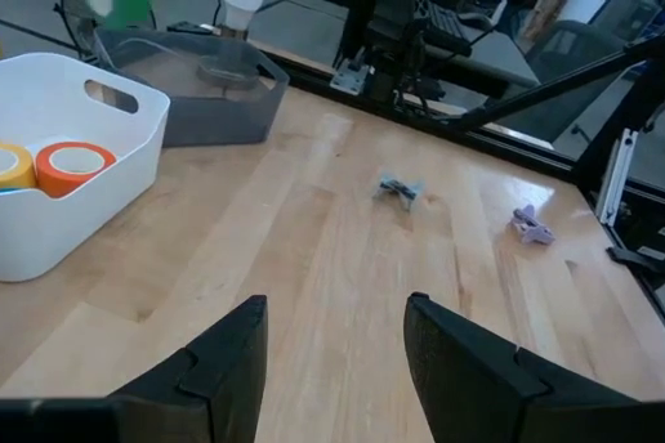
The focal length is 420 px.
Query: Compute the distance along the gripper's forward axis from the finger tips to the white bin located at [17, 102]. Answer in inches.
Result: roughly 11.3 inches
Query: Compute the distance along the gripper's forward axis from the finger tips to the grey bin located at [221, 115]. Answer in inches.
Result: roughly 14.8 inches
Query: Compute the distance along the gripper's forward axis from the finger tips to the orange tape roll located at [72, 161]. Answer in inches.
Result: roughly 9.7 inches
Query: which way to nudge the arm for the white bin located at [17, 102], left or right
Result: left
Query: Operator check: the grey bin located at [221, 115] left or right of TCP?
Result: left
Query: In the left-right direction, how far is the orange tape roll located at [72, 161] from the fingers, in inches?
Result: left 7.7 inches
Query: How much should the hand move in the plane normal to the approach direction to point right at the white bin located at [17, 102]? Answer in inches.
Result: left 10.1 inches, up 1.6 inches
